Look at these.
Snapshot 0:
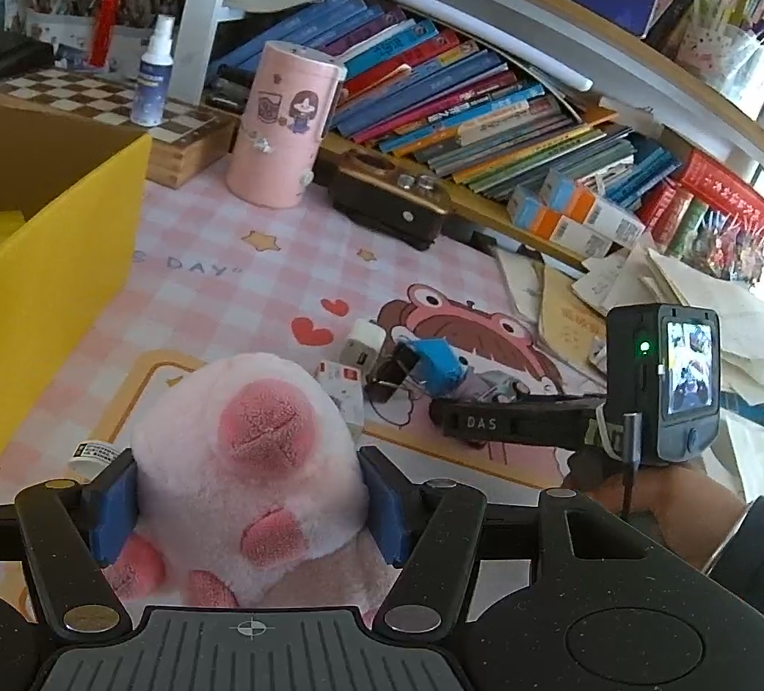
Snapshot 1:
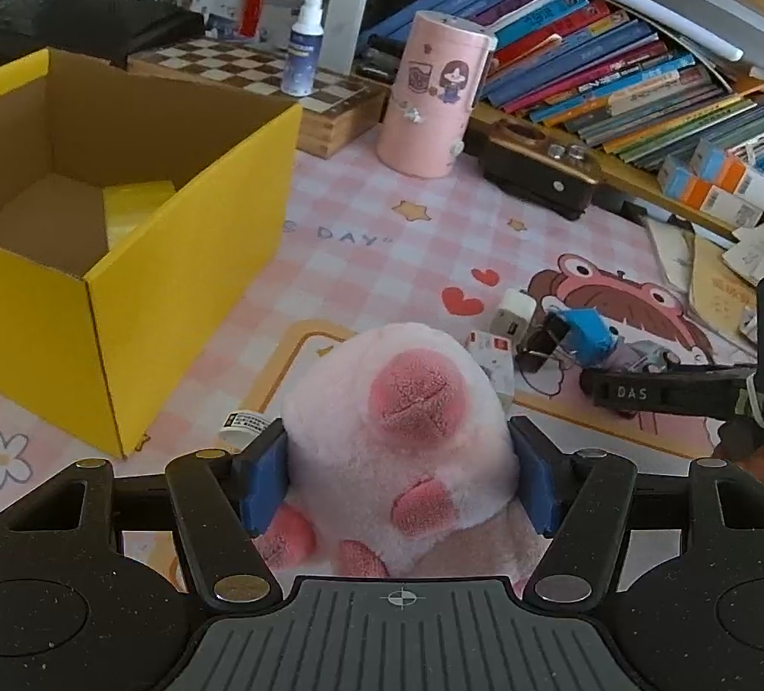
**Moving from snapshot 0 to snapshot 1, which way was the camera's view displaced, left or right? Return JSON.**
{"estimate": "left"}

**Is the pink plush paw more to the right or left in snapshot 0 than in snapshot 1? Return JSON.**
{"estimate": "left"}

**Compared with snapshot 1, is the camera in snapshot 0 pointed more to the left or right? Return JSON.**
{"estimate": "right"}

